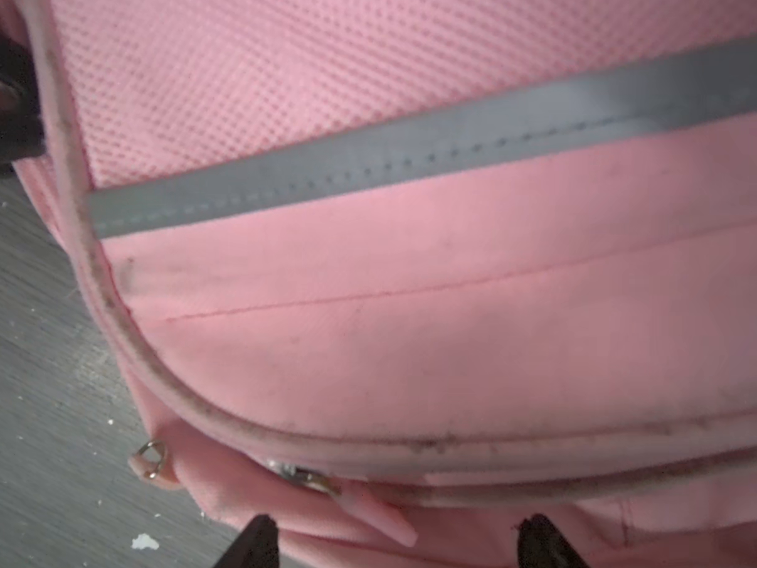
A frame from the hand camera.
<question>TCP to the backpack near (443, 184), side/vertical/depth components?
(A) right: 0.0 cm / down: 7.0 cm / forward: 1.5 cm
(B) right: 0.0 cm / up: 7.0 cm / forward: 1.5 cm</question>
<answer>B</answer>
